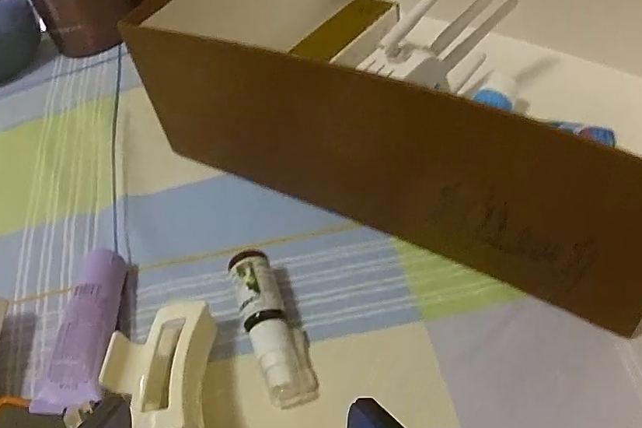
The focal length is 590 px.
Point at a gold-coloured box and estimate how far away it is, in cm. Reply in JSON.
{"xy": [343, 33], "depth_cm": 37.5}
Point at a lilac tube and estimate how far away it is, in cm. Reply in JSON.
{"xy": [82, 340], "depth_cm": 31.7}
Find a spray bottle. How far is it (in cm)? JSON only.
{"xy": [273, 328], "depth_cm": 29.8}
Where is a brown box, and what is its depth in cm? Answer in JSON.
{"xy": [397, 153], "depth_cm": 27.7}
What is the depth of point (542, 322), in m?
0.28
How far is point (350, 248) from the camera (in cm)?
34.2
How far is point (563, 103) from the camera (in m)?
0.37
